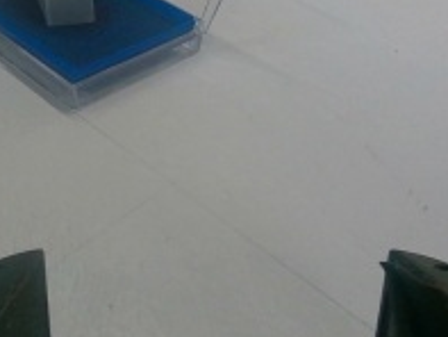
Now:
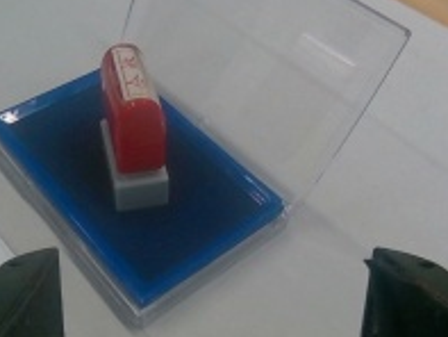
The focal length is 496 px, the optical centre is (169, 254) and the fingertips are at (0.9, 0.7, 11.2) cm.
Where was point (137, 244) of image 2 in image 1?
[70, 46]
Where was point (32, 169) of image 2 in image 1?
out of view
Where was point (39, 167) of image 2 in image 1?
out of view
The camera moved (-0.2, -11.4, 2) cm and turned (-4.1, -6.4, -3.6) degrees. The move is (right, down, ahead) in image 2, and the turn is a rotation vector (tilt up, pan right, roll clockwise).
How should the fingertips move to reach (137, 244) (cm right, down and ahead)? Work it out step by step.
In image 1: (70, 46)
Lens distortion: small
With the camera's turn undone = (70, 46) rotated by (4.1, 6.4, 3.6) degrees = (139, 2)
Parallax in y = 2 − 244 = -242 px
Pixels from centre = 2 − 254 = -252 px
Depth = (focal length × move down − pixels from centre × move ahead) ÷ parallax = (496 × (-11.4) − (-252) × 2) ÷ (-242) = (-5654.4 − (-504)) ÷ (-242) = -5150.4 ÷ (-242) = 21.3 cm
Right of the camera = (x − centre x) × depth ÷ focal length = (137 − 169) × 21.3 ÷ 496 = -1.4 cm
Down from the camera = (y − centre y) × depth ÷ focal length = (244 − 254) × 21.3 ÷ 496 = -0.4 cm
From the fingertips = (right, down, depth) − fingertips = (-1.4, -0.4, 21.3) − (0.9, 0.7, 11.2) = (-2.3, -1.1, 10.1) cm
Would closing now pinch that exact spot? no
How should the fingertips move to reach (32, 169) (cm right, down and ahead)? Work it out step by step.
In image 1: out of view, so can't triangulate
Estimated depth ≈ 23.1 cm
Right of the camera = (x − centre x) × depth ÷ focal length = (32 − 169) × 23.1 ÷ 496 = -6.4 cm
Down from the camera = (y − centre y) × depth ÷ focal length = (169 − 254) × 23.1 ÷ 496 = -4.0 cm
From the fingertips = (right, down, depth) − fingertips = (-6.4, -4.0, 23.1) − (0.9, 0.7, 11.2) = (-7.3, -4.7, 11.9) cm
Would closing now pinch that exact spot? no
